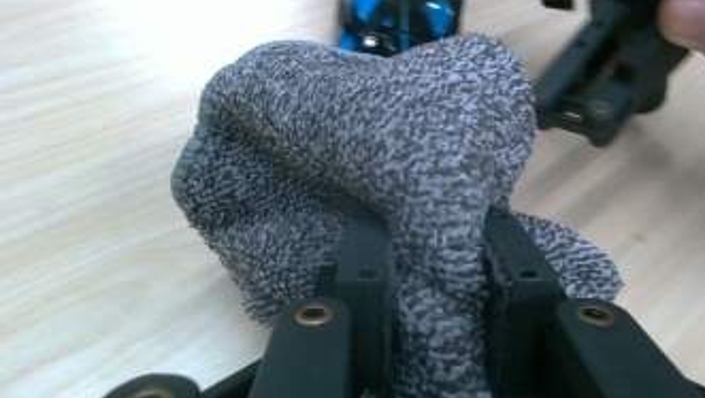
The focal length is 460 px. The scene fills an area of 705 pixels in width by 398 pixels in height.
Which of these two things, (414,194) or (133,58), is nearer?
(414,194)

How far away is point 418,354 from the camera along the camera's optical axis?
7.5 cm

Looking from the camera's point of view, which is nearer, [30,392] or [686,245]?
[30,392]

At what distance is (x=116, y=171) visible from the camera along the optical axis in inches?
8.03

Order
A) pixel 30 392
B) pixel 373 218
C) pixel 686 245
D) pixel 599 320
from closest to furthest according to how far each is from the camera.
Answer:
1. pixel 599 320
2. pixel 373 218
3. pixel 30 392
4. pixel 686 245

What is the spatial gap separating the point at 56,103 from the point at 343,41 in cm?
13.4

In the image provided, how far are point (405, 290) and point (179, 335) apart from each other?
0.407ft

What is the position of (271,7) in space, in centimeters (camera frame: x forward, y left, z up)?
(26.9, 4.5, 10.9)

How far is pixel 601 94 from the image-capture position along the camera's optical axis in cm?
16.5

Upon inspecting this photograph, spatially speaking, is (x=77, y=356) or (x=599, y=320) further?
(x=77, y=356)

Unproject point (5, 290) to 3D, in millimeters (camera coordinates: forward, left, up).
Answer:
(173, 125, -33)

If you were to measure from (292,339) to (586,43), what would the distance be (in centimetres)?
16.3

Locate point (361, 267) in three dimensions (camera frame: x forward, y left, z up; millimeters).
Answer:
(71, -1, -11)

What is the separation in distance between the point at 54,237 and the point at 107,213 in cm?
2.0

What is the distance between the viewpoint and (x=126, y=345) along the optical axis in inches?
6.62

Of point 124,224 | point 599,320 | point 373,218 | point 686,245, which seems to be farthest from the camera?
point 686,245

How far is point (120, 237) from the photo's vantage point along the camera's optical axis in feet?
0.620

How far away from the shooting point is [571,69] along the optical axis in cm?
16.8

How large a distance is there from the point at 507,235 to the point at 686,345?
0.574ft

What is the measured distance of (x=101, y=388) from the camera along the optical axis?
160 millimetres

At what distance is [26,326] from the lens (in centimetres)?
16.8

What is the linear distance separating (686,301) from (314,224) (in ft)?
0.656

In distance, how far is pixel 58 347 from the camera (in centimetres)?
16.6
